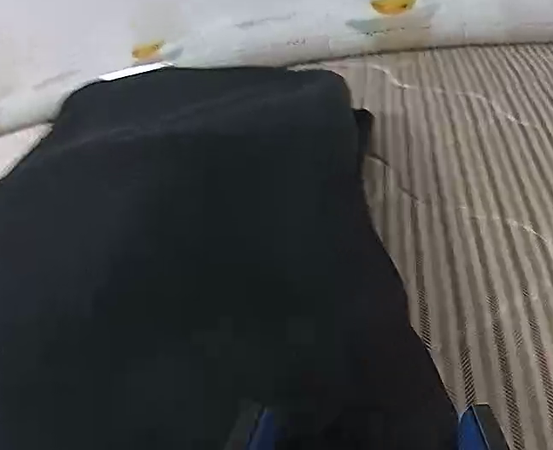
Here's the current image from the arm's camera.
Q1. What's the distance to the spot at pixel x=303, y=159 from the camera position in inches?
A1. about 9.1 inches

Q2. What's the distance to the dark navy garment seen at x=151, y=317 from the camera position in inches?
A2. about 7.0 inches

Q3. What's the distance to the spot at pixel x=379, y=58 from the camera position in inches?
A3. about 18.6 inches

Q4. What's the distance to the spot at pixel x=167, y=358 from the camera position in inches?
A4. about 6.5 inches

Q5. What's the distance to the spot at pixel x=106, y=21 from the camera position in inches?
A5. about 21.4 inches

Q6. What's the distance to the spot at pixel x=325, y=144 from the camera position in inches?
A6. about 9.5 inches

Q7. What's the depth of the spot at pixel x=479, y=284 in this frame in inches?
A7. about 9.3 inches

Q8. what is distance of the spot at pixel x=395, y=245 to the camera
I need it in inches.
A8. about 10.7 inches

